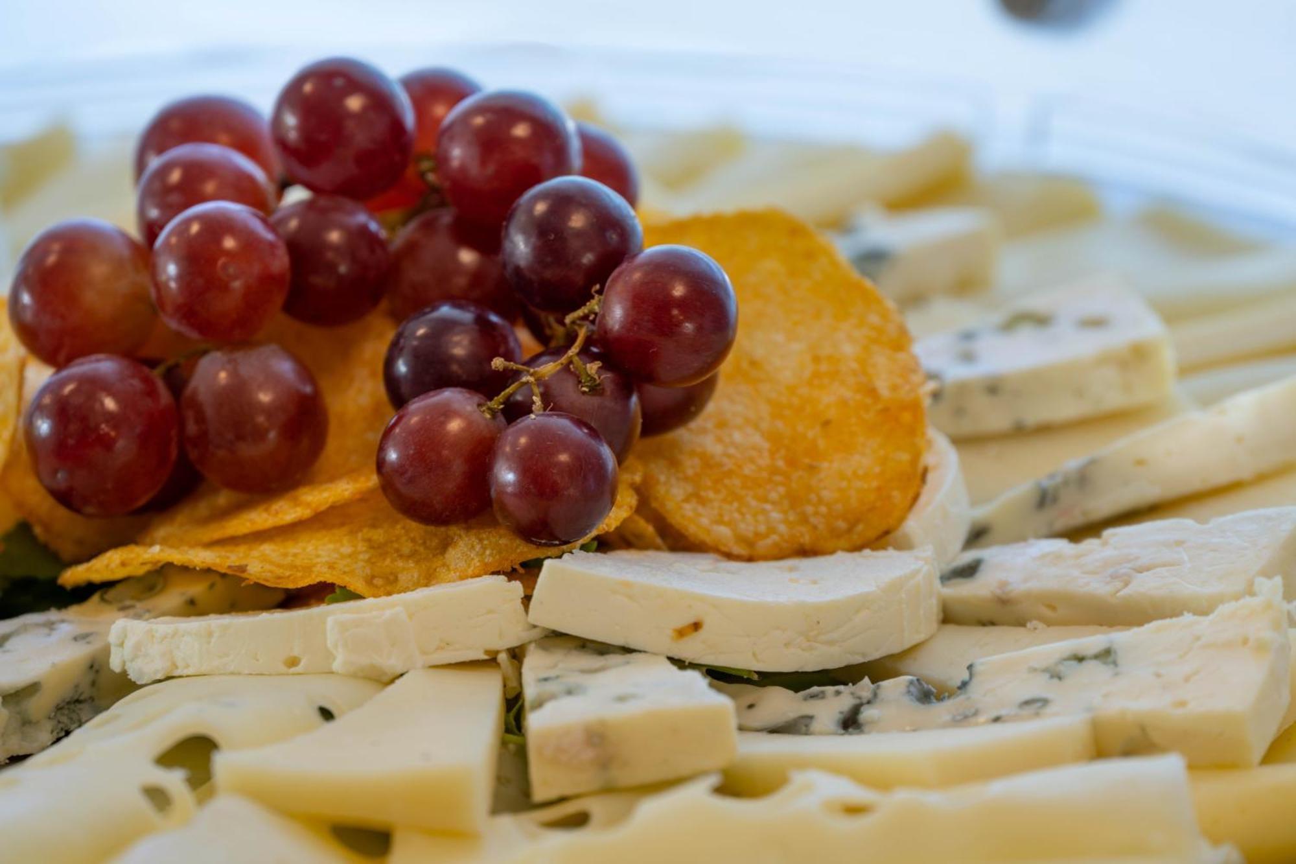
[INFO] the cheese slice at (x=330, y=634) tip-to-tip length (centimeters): 6
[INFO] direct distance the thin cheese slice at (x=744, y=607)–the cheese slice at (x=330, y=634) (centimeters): 6
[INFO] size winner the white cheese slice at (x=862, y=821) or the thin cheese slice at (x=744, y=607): white cheese slice
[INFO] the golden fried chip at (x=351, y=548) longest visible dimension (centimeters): 8
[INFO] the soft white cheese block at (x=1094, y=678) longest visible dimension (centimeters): 7
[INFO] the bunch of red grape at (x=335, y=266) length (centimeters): 11
